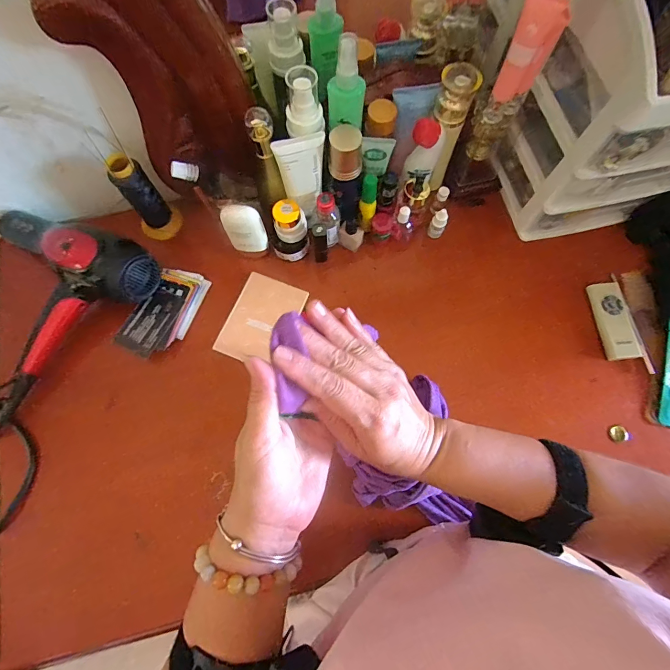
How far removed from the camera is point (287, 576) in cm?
25.0

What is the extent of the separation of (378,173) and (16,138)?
0.41 metres

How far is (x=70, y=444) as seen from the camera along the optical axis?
0.46 meters

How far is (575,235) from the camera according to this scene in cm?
53.2

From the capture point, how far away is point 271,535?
24.3 cm

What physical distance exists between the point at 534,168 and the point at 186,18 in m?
0.43

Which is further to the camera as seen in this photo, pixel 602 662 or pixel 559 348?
pixel 559 348

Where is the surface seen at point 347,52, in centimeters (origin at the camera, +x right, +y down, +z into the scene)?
(1.2, -27.7, 36.4)

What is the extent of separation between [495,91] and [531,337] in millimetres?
316

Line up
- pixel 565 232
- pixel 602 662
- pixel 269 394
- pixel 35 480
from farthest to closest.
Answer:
pixel 565 232 → pixel 35 480 → pixel 269 394 → pixel 602 662

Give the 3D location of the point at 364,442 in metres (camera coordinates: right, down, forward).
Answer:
(0.021, 0.076, 0.261)

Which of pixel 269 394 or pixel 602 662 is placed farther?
pixel 269 394

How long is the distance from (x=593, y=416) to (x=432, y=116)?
1.447 feet

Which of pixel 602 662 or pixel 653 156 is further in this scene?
pixel 653 156

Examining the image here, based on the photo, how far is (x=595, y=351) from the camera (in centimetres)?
49.3

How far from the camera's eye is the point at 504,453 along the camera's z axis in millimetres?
283

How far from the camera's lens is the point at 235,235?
0.48 m

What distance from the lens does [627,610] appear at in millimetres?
169

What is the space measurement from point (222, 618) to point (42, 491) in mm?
348

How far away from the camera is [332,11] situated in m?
0.41

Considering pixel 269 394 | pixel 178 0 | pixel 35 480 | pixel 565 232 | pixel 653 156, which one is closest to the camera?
pixel 269 394

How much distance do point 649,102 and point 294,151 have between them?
0.33 meters

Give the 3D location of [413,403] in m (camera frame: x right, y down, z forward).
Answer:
(0.060, 0.052, 0.283)
